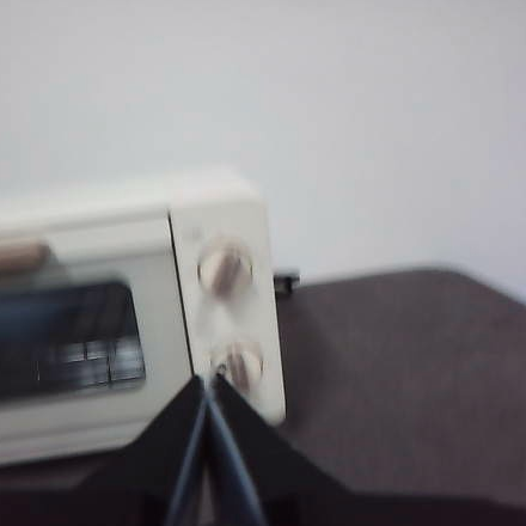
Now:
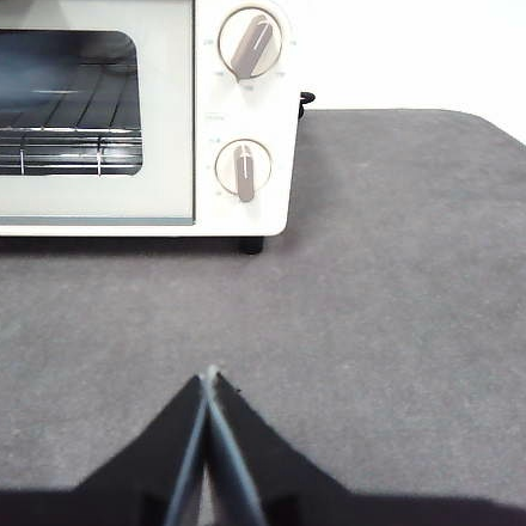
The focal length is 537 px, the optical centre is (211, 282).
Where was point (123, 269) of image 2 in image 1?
hidden
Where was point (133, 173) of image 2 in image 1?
[139, 384]
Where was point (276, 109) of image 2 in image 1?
[256, 317]
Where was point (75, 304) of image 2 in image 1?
hidden
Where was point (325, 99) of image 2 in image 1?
[311, 275]
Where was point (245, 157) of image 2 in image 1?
[237, 358]
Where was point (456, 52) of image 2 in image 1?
[418, 219]
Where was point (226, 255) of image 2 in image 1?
hidden
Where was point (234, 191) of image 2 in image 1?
hidden
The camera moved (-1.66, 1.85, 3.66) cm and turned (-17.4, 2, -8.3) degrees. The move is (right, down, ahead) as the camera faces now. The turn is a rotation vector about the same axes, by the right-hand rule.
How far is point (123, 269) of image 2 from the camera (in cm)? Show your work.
In image 1: hidden, so can't triangulate
Depth by eye ≈ 39.0 cm
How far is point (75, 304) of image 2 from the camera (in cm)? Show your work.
In image 1: hidden, so can't triangulate
Depth by eye ≈ 35.3 cm
